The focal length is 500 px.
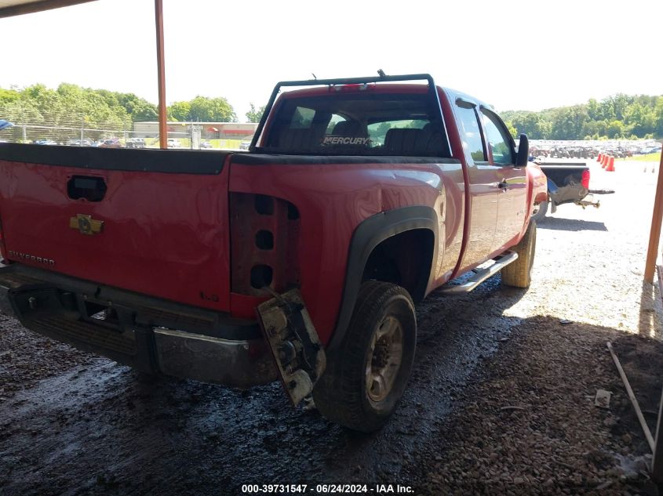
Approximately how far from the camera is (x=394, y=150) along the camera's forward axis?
4.00 meters

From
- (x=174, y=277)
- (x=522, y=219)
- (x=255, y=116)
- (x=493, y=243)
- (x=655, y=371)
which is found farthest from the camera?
(x=255, y=116)

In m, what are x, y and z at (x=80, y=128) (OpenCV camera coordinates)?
(-10.57, -5.05, 21.03)

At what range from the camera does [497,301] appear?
554 cm

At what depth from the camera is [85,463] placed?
98.7 inches

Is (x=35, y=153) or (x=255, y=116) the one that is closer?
(x=35, y=153)

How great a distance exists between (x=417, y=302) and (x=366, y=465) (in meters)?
1.14

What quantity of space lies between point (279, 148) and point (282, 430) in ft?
8.07

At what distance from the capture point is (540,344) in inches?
167

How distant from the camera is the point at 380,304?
8.57 feet

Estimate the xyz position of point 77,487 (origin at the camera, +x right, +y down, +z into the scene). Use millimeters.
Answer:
(-1183, 1117, 2326)

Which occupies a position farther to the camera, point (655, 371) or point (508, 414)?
point (655, 371)

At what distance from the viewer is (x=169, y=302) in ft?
7.36

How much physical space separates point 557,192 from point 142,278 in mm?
10985

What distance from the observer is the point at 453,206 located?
3.39m

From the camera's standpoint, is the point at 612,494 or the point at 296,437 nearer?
the point at 612,494

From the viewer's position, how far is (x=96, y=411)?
2994mm

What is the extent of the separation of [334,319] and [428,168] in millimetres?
1261

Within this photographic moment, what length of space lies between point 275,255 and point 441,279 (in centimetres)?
175

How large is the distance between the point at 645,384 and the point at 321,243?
9.11 feet

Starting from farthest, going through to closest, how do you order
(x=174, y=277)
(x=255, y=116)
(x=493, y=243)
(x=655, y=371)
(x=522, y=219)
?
(x=255, y=116) > (x=522, y=219) > (x=493, y=243) > (x=655, y=371) > (x=174, y=277)

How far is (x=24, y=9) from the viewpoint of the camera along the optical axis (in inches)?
412

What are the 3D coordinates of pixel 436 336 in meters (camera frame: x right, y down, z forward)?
(0.93, 0.78, 4.41)
